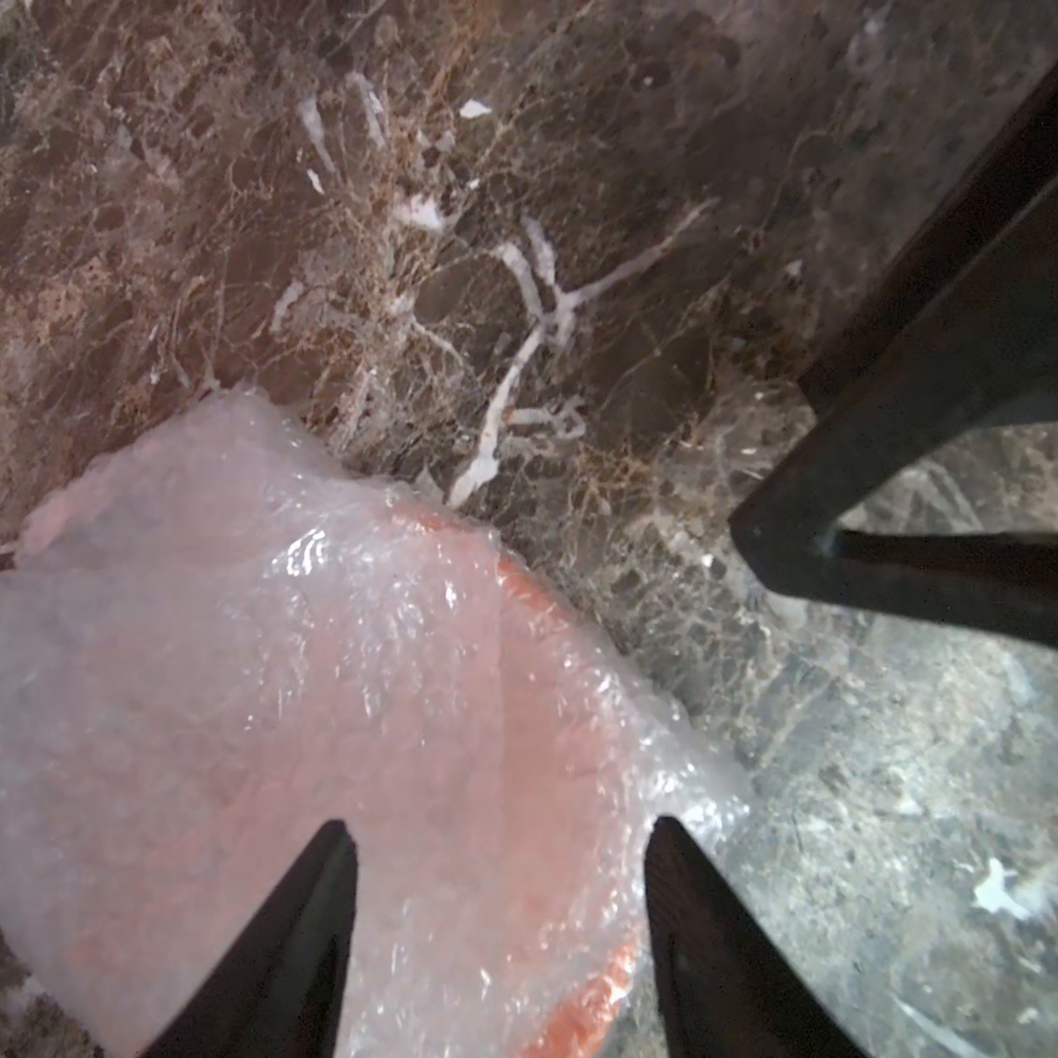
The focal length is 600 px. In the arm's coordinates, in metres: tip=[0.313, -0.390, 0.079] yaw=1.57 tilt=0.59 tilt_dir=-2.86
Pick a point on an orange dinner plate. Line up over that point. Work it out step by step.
Orange dinner plate: at (525, 592)
Where the gripper would land: (542, 740)
Gap right in the picture ≈ -0.002 m
Gap up in the picture ≈ 0.037 m
Picture right, in the arm's axes = (cos(yaw), sin(yaw)) = (cos(1.57), sin(1.57)) = (0.001, 1.000)
Picture up, in the arm's axes = (-sin(yaw), cos(yaw)) = (-1.000, 0.001)
Move = gap right · picture right + gap up · picture up = -0.002 · (0.001, 1.000) + 0.037 · (-1.000, 0.001) = (-0.037, -0.002) m
Target = tip + move = (0.313, -0.390) + (-0.037, -0.002) = (0.276, -0.392) m
Distance to move = √((-0.037)² + (-0.002)²) = 0.037 m
Lined up before the move (within 0.02 m)? 0.037 ≥ 0.02, so no
